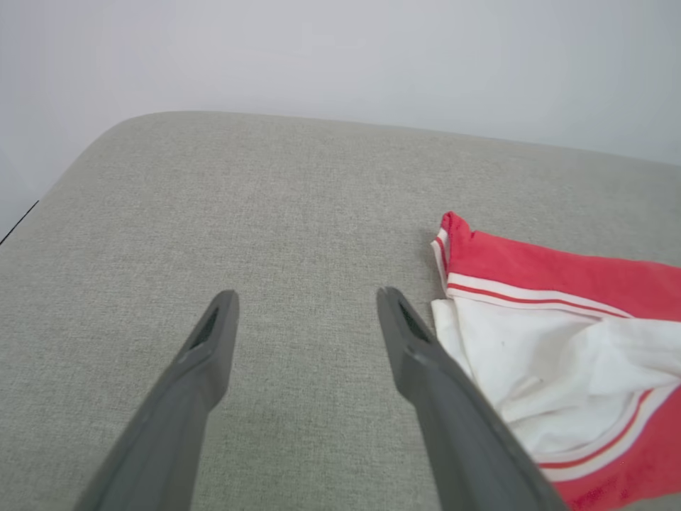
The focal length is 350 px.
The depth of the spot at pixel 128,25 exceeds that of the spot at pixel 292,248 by 8 in.
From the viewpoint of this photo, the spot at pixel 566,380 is 8 in away.
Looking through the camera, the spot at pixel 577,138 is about 25 in away.
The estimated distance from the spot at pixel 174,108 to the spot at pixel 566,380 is 25 in.
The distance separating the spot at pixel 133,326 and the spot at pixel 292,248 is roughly 5 in.
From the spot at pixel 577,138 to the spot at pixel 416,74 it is 13 in.
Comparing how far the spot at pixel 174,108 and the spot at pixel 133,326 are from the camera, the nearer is the spot at pixel 133,326.
